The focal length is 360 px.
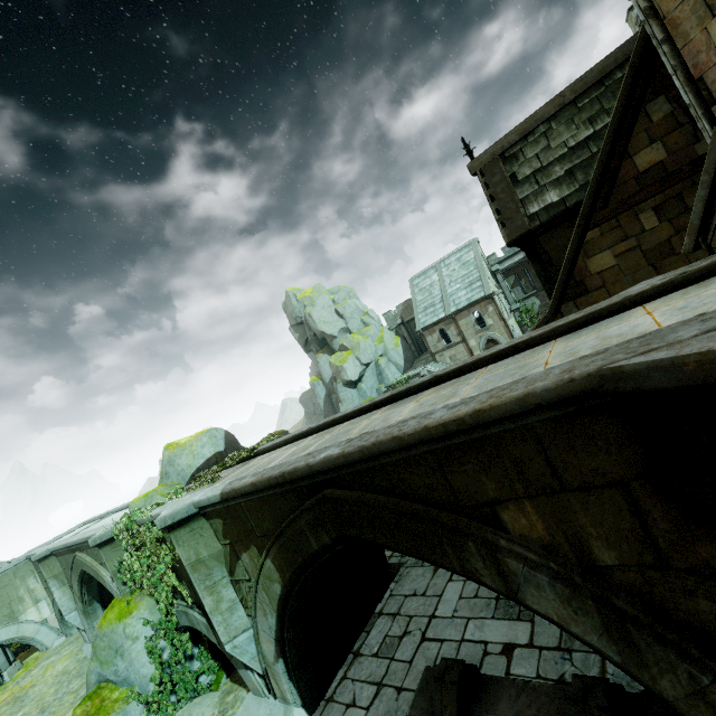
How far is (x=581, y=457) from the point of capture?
11.2 ft

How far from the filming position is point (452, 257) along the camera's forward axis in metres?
38.8

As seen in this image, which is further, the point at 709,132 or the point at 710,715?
the point at 709,132

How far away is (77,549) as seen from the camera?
13.9 meters

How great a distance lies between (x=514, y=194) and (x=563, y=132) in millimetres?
1978

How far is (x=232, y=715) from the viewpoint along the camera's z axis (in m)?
8.42

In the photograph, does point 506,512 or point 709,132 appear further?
point 709,132

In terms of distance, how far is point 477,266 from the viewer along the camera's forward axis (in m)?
36.1

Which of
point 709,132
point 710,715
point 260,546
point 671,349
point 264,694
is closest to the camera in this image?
point 671,349

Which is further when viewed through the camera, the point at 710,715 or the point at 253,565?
the point at 253,565

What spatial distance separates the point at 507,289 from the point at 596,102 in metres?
29.0

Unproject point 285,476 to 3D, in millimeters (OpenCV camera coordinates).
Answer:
(-1139, 1864, 5652)

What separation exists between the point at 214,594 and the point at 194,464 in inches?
311

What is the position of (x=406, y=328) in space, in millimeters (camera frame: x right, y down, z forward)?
(6113, -3724, 44969)

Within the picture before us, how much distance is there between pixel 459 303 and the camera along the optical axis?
119 feet

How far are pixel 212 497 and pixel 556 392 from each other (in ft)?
21.3

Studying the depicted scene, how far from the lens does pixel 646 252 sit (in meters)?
8.77

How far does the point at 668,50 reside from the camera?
4965 mm

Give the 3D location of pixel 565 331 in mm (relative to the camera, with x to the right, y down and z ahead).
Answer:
(3585, -454, 6184)

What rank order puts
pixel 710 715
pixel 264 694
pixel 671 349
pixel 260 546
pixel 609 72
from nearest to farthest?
pixel 671 349 → pixel 710 715 → pixel 260 546 → pixel 264 694 → pixel 609 72

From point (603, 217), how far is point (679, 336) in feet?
25.7

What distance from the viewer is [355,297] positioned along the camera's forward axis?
158 feet

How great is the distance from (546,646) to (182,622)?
882cm
